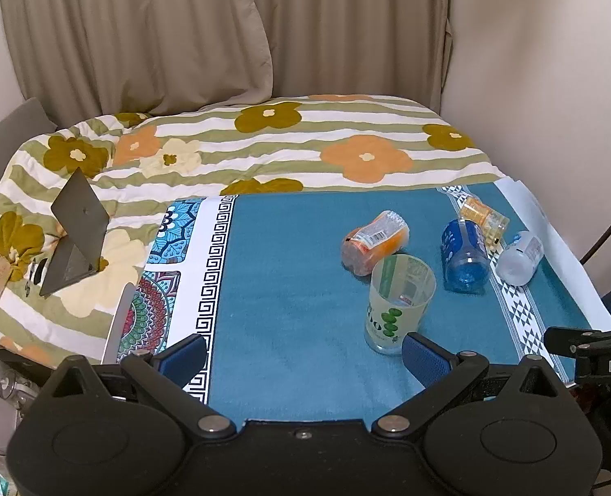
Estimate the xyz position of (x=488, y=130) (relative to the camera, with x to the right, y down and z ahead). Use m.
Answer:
(0.789, -0.522, 1.078)

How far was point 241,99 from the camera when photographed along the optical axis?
1304 millimetres

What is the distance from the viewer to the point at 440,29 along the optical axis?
3.583 feet

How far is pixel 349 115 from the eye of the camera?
1138 millimetres

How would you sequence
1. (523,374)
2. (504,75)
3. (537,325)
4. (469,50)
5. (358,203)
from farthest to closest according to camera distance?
(469,50), (504,75), (358,203), (537,325), (523,374)

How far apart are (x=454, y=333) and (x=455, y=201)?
0.908ft

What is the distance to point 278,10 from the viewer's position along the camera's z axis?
1.096 metres

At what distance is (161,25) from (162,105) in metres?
0.482

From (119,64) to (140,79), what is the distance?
0.152 meters

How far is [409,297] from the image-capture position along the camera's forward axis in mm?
310

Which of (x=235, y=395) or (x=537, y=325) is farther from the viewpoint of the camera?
(x=537, y=325)

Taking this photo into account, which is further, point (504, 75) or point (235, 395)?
point (504, 75)

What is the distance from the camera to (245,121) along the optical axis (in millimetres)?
1127

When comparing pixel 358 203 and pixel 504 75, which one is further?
pixel 504 75

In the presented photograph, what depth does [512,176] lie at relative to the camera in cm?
99.1

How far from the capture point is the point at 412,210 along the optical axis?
0.503 m

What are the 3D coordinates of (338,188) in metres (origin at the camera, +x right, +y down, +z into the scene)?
(0.093, -0.168, 0.849)

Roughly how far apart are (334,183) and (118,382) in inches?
32.87

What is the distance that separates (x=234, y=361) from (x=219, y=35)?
1.375m

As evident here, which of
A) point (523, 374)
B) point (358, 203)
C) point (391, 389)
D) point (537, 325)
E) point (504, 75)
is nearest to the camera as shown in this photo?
point (523, 374)

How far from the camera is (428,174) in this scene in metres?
0.872

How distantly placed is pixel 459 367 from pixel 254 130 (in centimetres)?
114.3

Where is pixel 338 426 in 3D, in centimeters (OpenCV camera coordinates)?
(0.7, 4.0, 5.9)
